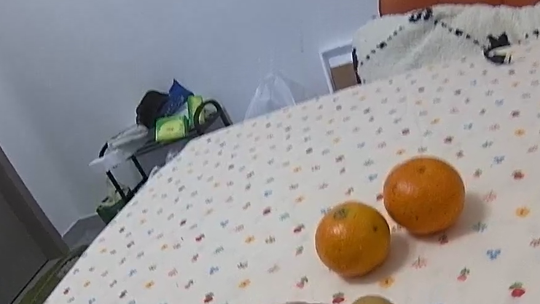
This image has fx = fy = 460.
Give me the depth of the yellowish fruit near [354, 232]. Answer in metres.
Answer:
I'd estimate 0.226 m.
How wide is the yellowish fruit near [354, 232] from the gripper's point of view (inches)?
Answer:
That'd be about 1.5 in.
